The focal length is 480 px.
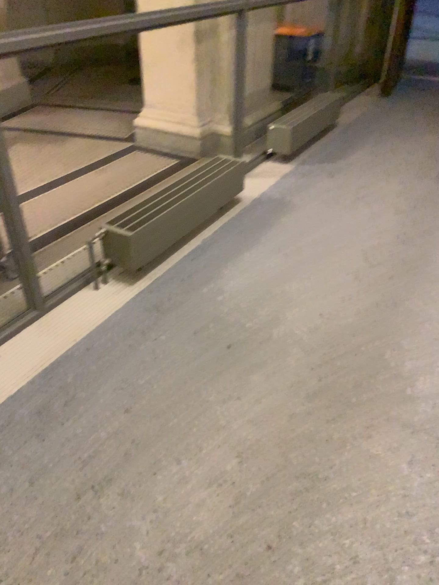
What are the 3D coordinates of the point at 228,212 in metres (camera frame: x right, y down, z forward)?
(0.06, -0.47, 3.06)

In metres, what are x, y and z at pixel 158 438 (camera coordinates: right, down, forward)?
(-0.21, 0.53, 1.68)

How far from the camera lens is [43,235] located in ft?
9.37

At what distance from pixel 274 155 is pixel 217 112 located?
70 cm

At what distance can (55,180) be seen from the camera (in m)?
3.48

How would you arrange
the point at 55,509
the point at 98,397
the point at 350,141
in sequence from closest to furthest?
1. the point at 55,509
2. the point at 98,397
3. the point at 350,141

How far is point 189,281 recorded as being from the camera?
2.46 m

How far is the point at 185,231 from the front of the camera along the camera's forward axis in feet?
8.82

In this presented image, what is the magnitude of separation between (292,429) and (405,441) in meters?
0.38

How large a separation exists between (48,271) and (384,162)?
273 cm

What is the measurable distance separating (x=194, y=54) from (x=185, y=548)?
362 centimetres

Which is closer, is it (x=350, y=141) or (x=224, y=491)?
(x=224, y=491)

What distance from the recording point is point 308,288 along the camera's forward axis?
242 cm

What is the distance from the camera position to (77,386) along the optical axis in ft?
6.16

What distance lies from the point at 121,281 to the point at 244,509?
4.40ft

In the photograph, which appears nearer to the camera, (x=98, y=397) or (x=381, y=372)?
(x=98, y=397)

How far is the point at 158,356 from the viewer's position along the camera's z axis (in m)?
2.01

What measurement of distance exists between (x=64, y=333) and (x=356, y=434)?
1.28 m

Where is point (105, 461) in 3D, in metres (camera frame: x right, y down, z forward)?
(-0.38, 0.58, 1.61)

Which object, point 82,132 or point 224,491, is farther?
point 82,132

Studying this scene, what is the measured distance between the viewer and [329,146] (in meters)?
4.14

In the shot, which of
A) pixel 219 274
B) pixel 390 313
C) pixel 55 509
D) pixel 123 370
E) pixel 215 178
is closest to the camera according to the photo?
pixel 55 509

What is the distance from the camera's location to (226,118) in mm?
4121
